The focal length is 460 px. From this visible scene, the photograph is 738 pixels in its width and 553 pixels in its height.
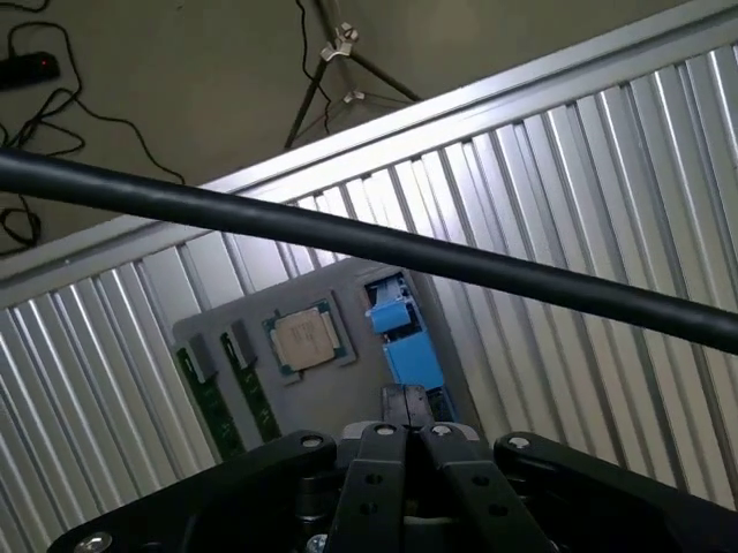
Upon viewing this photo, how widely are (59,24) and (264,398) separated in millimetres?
1385

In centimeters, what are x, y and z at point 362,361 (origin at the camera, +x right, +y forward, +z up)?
(-0.5, 36.1, -6.3)

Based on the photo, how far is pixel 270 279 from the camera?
0.364m

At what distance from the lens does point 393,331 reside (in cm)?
20.4

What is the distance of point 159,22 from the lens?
1198mm

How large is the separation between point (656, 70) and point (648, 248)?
13.1 centimetres

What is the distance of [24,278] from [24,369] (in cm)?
7.9

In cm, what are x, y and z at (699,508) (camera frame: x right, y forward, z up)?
(5.9, 8.0, -4.1)

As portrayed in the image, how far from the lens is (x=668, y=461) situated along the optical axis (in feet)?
1.189

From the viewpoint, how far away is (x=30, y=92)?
1235 mm

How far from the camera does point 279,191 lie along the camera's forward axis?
1.174 ft

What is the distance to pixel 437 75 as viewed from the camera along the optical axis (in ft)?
3.752

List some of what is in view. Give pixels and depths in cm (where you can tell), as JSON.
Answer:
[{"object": "square silver chip", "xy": [303, 340], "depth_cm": 34.9}, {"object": "black cable", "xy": [346, 236]}]

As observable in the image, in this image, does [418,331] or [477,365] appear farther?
[477,365]

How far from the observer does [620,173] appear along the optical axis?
34.2cm

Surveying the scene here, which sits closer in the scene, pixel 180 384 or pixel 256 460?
pixel 256 460

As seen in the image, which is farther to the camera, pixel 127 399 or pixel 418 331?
pixel 127 399

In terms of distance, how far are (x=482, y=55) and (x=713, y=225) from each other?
0.952 meters
